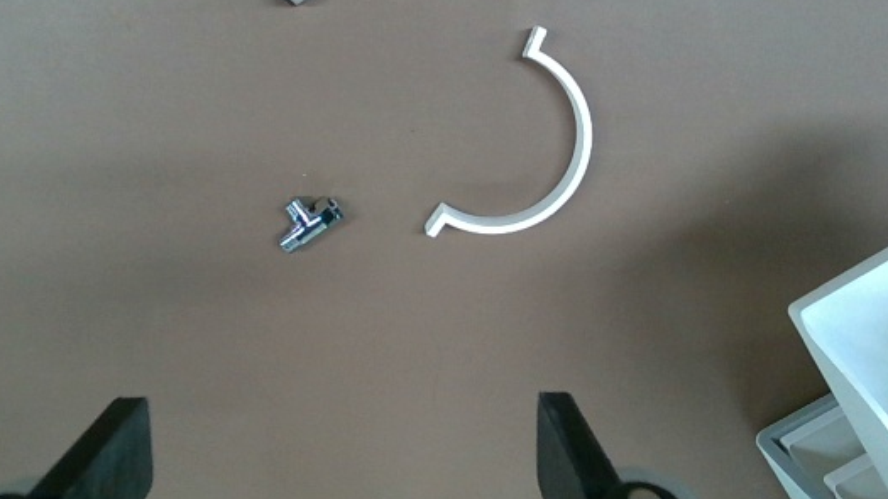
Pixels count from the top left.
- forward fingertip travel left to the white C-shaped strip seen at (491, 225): 38.8 cm
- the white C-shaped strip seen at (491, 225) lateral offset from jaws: right 9.5 cm
